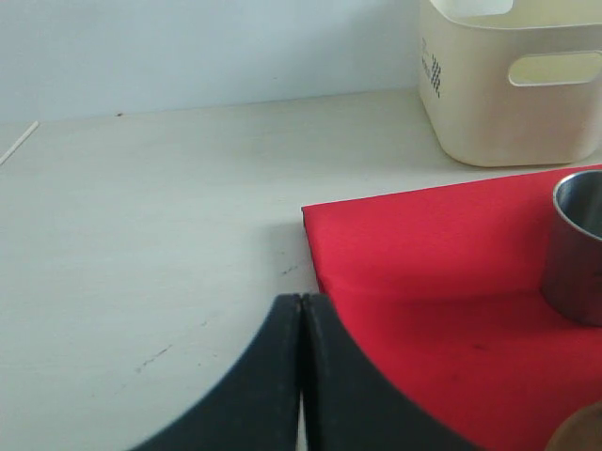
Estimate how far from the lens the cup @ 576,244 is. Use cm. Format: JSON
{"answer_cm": 28.1}

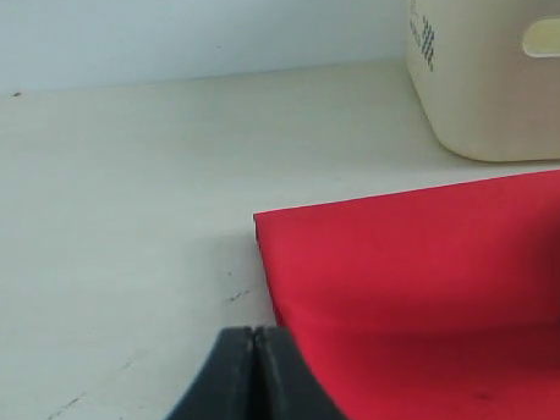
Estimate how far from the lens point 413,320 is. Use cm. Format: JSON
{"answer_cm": 34.6}

